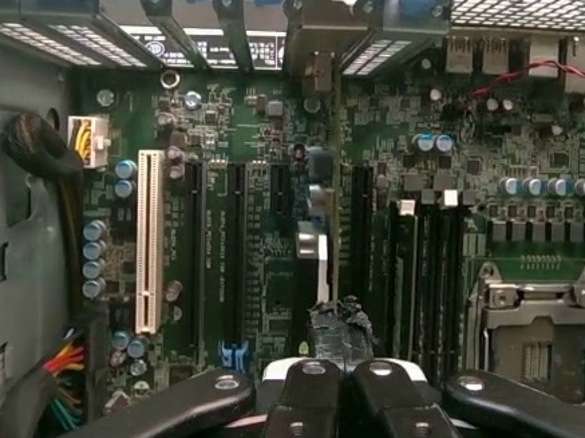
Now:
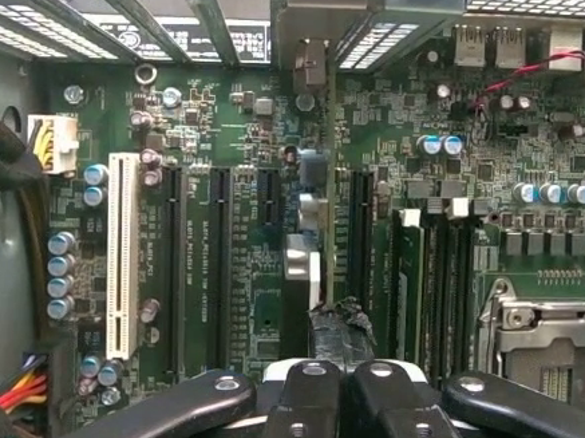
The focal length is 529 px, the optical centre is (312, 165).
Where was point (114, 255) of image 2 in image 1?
[143, 240]
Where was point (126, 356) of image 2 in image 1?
[153, 331]
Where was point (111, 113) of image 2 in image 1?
[139, 114]
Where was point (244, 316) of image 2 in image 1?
[257, 296]
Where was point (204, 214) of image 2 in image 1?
[221, 205]
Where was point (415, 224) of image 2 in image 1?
[410, 213]
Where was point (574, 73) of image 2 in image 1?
[552, 79]
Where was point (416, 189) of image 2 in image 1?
[412, 182]
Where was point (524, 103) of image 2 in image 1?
[507, 106]
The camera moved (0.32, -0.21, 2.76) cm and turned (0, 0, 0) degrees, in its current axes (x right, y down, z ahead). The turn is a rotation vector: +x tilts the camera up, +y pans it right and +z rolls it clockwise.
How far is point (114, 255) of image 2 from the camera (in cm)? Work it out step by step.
Same point in image 1: (143, 240)
Lens distortion: small
Without the rotation = (143, 240) rotated by (0, 0, 0) degrees = (143, 240)
Disparity in x = 143 − 114 = 29 px
Pixels from centre = 143 − 312 = -169 px
Depth = (focal length × move right − pixels from centre × move ahead) ÷ disparity = (529 × 0.32 − (-169) × 2.76) ÷ 29 = (169.28 − (-466.44)) ÷ 29 = 635.72 ÷ 29 = 21.9 cm
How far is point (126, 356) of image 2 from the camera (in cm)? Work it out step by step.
Same point in image 1: (153, 331)
Lens distortion: small
Without the rotation = (153, 331) rotated by (0, 0, 0) degrees = (153, 331)
Disparity in x = 153 − 126 = 27 px
Pixels from centre = 153 − 312 = -159 px
Depth = (focal length × move right − pixels from centre × move ahead) ÷ disparity = (529 × 0.32 − (-159) × 2.76) ÷ 27 = (169.28 − (-438.84)) ÷ 27 = 608.12 ÷ 27 = 22.5 cm
